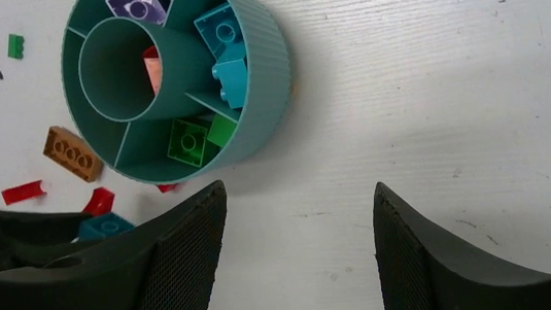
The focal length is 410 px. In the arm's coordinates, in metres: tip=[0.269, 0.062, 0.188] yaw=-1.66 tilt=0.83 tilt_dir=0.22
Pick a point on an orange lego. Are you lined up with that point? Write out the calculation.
Orange lego: at (66, 149)
Spot straight below the gripper: (379, 145)
Offset right in the image ≈ -0.311 m
Offset up in the image ≈ -0.015 m
Image right, in the arm's axes = (cos(yaw), sin(yaw)) = (cos(-1.66), sin(-1.66)) = (-0.089, -0.996)
Image up, in the arm's axes = (-sin(yaw), cos(yaw)) = (0.996, -0.089)
Move = offset right × image right + offset up × image up = -0.311 × (-0.089, -0.996) + (-0.015) × (0.996, -0.089) = (0.013, 0.311) m
New position = tip + move = (0.269, 0.062) + (0.013, 0.311) = (0.282, 0.373) m
Length of the move = √(0.013² + 0.311²) = 0.311 m
Lined up (within 0.02 m)? 0.311 ≥ 0.02, so no
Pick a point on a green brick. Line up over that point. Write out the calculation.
Green brick: at (222, 127)
Spot straight below the gripper: (379, 145)
Offset right in the image ≈ -0.102 m
Offset up in the image ≈ 0.015 m
Image right, in the arm's axes = (cos(yaw), sin(yaw)) = (cos(-1.66), sin(-1.66)) = (-0.089, -0.996)
Image up, in the arm's axes = (-sin(yaw), cos(yaw)) = (0.996, -0.089)
Move = offset right × image right + offset up × image up = -0.102 × (-0.089, -0.996) + 0.015 × (0.996, -0.089) = (0.024, 0.100) m
New position = tip + move = (0.269, 0.062) + (0.024, 0.100) = (0.293, 0.162) m
Length of the move = √(0.024² + 0.100²) = 0.103 m
Lined up before moving (within 0.02 m)? 0.103 ≥ 0.02, so no
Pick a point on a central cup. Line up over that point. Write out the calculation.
Central cup: at (114, 80)
Spot straight below the gripper: (379, 145)
Offset right in the image ≈ -0.160 m
Offset up in the image ≈ 0.046 m
Image right, in the arm's axes = (cos(yaw), sin(yaw)) = (cos(-1.66), sin(-1.66)) = (-0.089, -0.996)
Image up, in the arm's axes = (-sin(yaw), cos(yaw)) = (0.996, -0.089)
Move = offset right × image right + offset up × image up = -0.160 × (-0.089, -0.996) + 0.046 × (0.996, -0.089) = (0.060, 0.155) m
New position = tip + move = (0.269, 0.062) + (0.060, 0.155) = (0.329, 0.217) m
Length of the move = √(0.060² + 0.155²) = 0.166 m
Lined up before moving (within 0.02 m)? 0.166 ≥ 0.02, so no
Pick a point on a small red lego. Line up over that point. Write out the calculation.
Small red lego: at (30, 191)
Spot straight below the gripper: (379, 145)
Offset right in the image ≈ -0.365 m
Offset up in the image ≈ -0.061 m
Image right, in the arm's axes = (cos(yaw), sin(yaw)) = (cos(-1.66), sin(-1.66)) = (-0.089, -0.996)
Image up, in the arm's axes = (-sin(yaw), cos(yaw)) = (0.996, -0.089)
Move = offset right × image right + offset up × image up = -0.365 × (-0.089, -0.996) + (-0.061) × (0.996, -0.089) = (-0.028, 0.369) m
New position = tip + move = (0.269, 0.062) + (-0.028, 0.369) = (0.241, 0.431) m
Length of the move = √((-0.028)² + 0.369²) = 0.370 m
Lined up before moving (within 0.02 m)? 0.370 ≥ 0.02, so no
